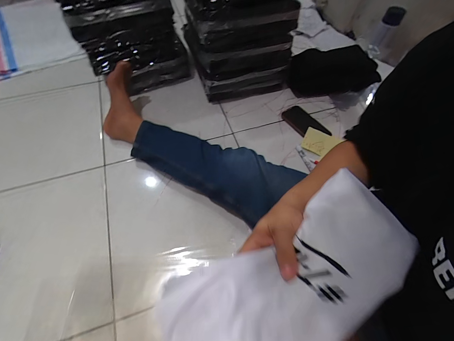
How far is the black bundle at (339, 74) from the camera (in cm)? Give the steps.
Opposite edges: (287, 75), (377, 67)
Actual size ≈ 33.4 cm
Apparent size = sqrt((377 - 287)^2 + (75 - 67)^2) = 90 px
Focal length ≈ 220 px
Distance from the camera = focal length * actual size / apparent size = 220 * 33.4 / 90 = 81.6 cm
